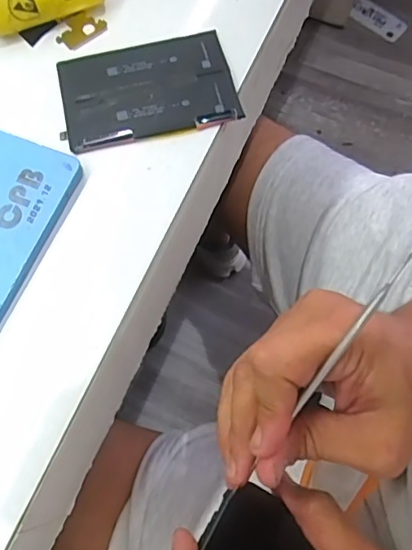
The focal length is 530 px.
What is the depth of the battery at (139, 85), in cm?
32.6
